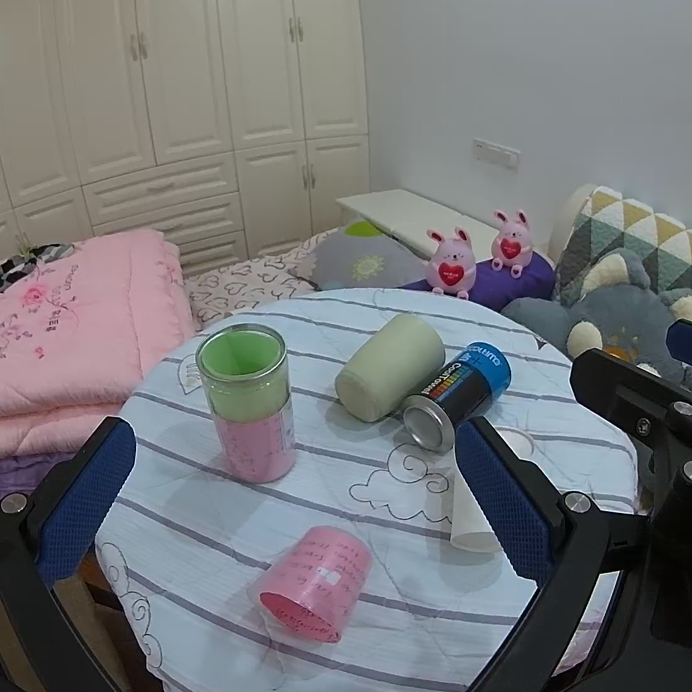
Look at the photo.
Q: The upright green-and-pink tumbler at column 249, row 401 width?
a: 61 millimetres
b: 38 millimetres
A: a
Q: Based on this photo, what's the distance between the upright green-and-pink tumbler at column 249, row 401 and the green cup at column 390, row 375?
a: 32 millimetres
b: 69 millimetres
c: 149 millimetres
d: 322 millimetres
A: c
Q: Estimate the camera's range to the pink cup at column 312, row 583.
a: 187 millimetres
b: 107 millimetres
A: a
